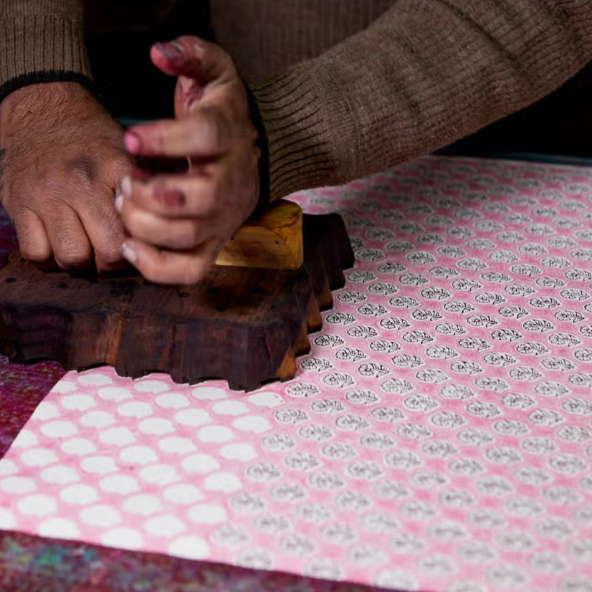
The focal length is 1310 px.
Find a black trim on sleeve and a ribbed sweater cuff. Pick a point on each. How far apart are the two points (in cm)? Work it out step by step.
Black trim on sleeve: at (263, 156), depth ≈ 91.8 cm
Ribbed sweater cuff: at (294, 134), depth ≈ 95.7 cm
Difference across the image ≈ 3.0 cm
Depth difference = 95.7 − 91.8 = 3.9 cm
Straight-line distance = √(difference across the image² + depth difference²) = √(3.0² + 3.9²) = 4.9 cm
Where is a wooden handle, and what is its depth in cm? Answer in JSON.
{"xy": [268, 240], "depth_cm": 93.0}
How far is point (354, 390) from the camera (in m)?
0.885
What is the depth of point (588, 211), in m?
1.136
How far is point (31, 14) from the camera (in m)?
1.079
